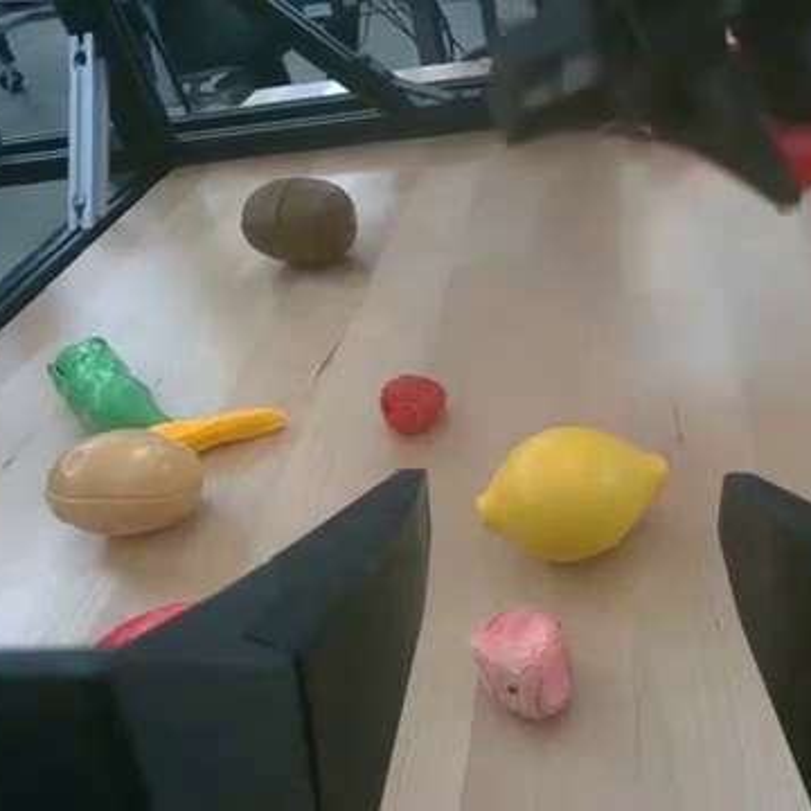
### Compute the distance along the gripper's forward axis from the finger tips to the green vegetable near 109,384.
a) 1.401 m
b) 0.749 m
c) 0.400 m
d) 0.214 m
d) 0.214 m

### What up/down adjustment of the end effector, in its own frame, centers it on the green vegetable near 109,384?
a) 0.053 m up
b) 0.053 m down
b) 0.053 m down

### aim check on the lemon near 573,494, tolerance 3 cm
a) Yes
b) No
b) No

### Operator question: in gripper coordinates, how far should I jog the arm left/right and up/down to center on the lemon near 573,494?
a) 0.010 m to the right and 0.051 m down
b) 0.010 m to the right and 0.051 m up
a) 0.010 m to the right and 0.051 m down

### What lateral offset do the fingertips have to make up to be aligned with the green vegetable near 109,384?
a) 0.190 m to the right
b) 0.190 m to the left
b) 0.190 m to the left

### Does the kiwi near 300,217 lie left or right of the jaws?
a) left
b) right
a) left

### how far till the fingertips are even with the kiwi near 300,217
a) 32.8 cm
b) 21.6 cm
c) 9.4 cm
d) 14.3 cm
a) 32.8 cm

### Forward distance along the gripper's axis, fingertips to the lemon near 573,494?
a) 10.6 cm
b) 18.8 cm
a) 10.6 cm

